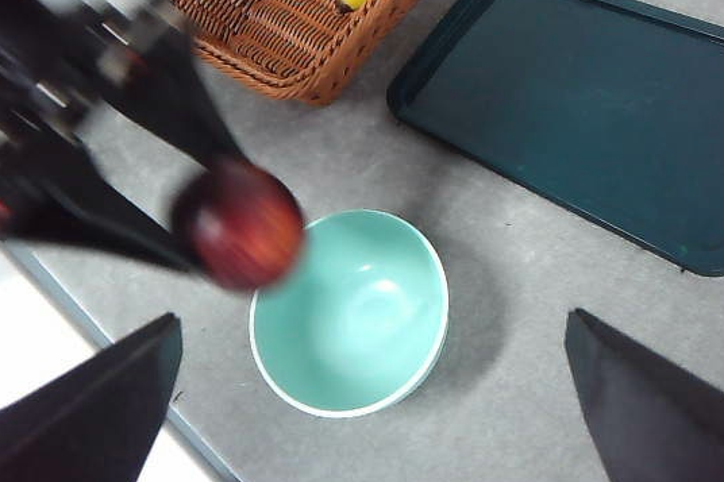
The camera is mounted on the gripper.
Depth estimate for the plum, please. Approximately 22.9 centimeters
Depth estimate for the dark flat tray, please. Approximately 40.8 centimeters
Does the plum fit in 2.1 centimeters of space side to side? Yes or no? No
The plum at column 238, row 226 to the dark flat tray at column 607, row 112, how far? Approximately 28.1 centimeters
